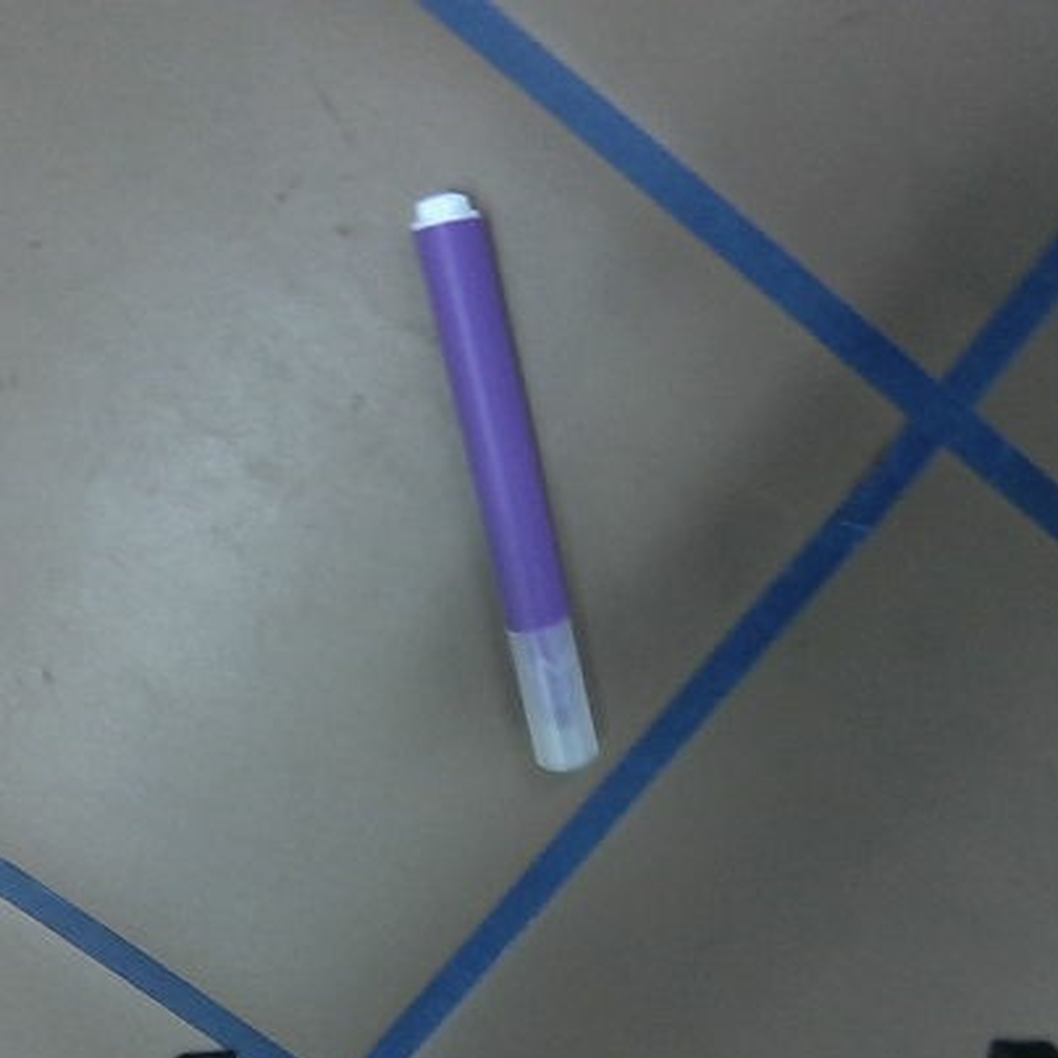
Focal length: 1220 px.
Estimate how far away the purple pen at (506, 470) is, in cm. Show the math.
Actual size ≈ 13.2 cm
Opposite edges: (442, 193), (575, 768)
Apparent size = sqrt((575 - 442)^2 + (768 - 193)^2) = 590 px
Distance = focal length * actual size / apparent size = 1220 * 13.2 / 590 = 27.3 cm
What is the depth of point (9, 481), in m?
0.28
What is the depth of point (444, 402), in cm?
26.9
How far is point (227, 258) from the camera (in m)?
0.26
